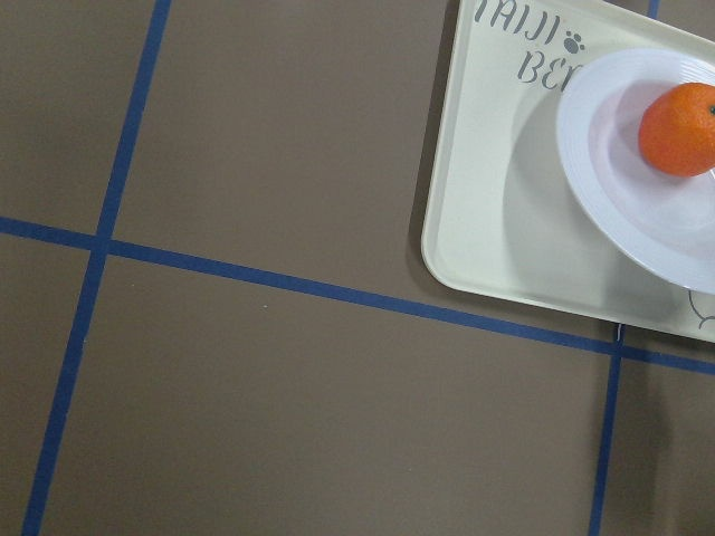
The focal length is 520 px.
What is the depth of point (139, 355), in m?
0.341
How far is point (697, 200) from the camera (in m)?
0.432
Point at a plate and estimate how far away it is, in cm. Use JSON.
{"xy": [656, 214], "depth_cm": 42.0}
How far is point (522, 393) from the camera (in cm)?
40.0
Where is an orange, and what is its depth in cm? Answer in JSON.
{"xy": [676, 134], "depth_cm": 39.9}
